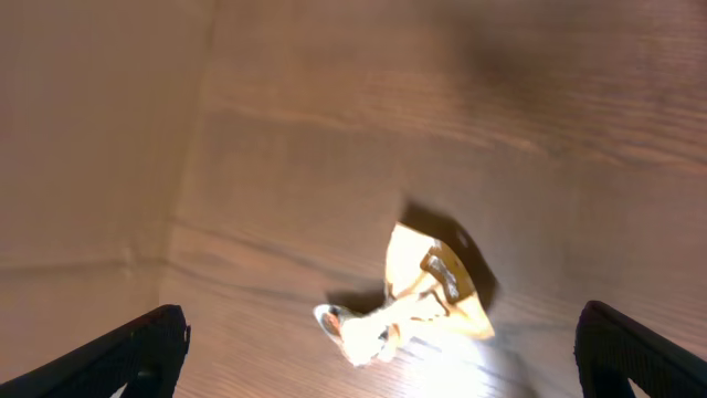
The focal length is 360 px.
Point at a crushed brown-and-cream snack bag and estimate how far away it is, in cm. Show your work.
Position in the image: (433, 302)
Edges: (359, 365), (461, 263)
Span in pixels = √((461 - 359)² + (365 - 263)²) = 144 px
Actual span ≈ 16.3 cm
Distance = focal length × actual span / span in pixels = 360 × 16.3 / 144 = 40.8 cm
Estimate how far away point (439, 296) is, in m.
0.392
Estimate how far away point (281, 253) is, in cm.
50.8
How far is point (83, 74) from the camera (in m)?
0.432
